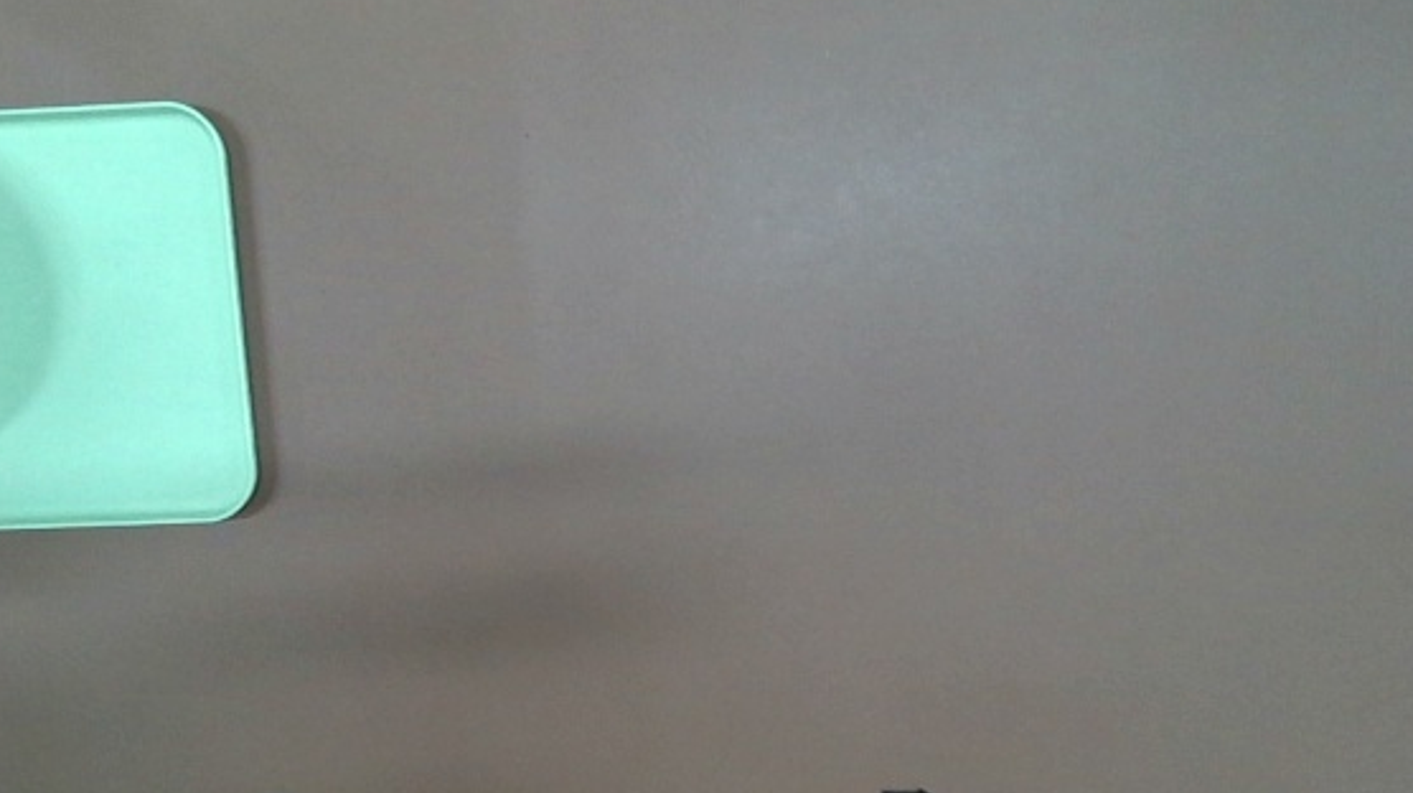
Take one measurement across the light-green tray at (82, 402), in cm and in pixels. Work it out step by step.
True span ≈ 26.8 cm
Opposite edges: (33, 110), (48, 527)
Span in pixels = sqrt((48 - 33)^2 + (527 - 110)^2) = 417 px
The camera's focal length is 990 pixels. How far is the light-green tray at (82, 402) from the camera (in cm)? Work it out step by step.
Distance from the camera = focal length * true span / span in pixels = 990 * 26.8 / 417 = 63.6 cm
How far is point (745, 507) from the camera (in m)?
0.64
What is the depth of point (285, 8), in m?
0.60
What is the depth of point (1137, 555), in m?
0.64
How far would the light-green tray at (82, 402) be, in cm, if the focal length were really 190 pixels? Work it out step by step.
Distance from the camera = focal length * true span / span in pixels = 190 * 26.8 / 417 = 12.2 cm
